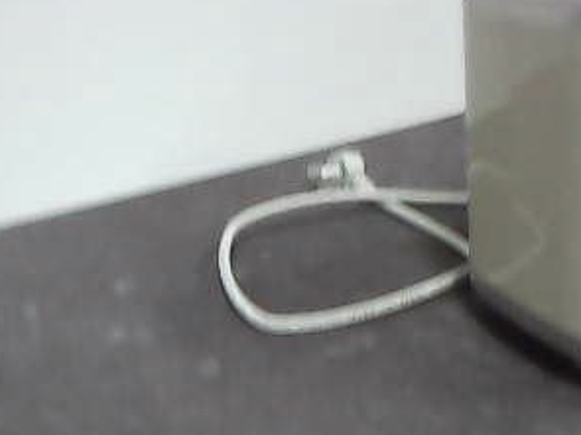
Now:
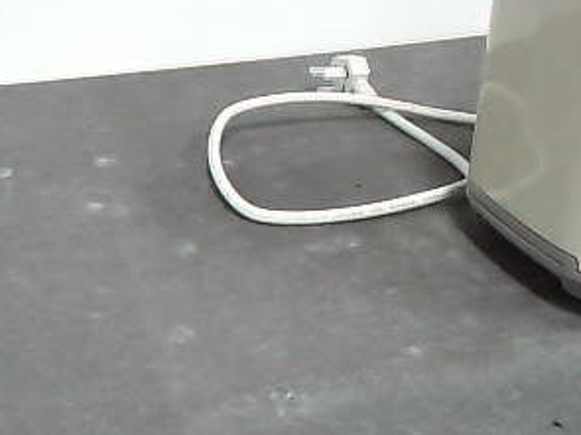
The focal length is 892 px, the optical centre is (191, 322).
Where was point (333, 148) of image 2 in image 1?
[340, 247]
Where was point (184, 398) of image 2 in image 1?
out of view
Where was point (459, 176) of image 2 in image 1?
[462, 260]
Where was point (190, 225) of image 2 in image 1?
[210, 342]
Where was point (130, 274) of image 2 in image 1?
[158, 400]
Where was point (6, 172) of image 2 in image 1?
[31, 310]
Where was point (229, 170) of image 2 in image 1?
[242, 281]
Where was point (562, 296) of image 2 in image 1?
[576, 375]
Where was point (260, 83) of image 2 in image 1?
[263, 189]
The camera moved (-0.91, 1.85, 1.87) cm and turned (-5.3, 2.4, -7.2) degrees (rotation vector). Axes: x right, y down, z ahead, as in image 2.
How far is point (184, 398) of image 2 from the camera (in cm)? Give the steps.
Match in image 1: out of view, so can't triangulate
Depth ≈ 36.4 cm
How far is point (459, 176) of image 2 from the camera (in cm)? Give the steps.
Match in image 1: (462, 260)
Lens distortion: small
Corrected for the turn = (462, 260) rotated by (5.3, -2.4, 7.2) degrees = (435, 210)
Shift in y = 210 − 176 = 34 px
Pixels from centre = 210 − 322 = -112 px
Depth = (focal length × move down − pixels from centre × move ahead) / shift = (892 × 1.85 − (-112) × 1.87) / 34 = (1650.2 − (-209.44)) / 34 = 1859.64 / 34 = 54.7 cm
